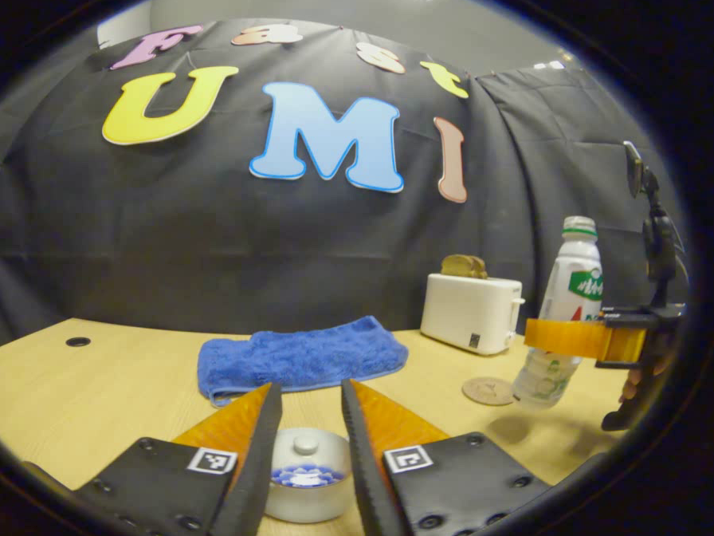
depth at the desk at (115,382): 19.7 cm
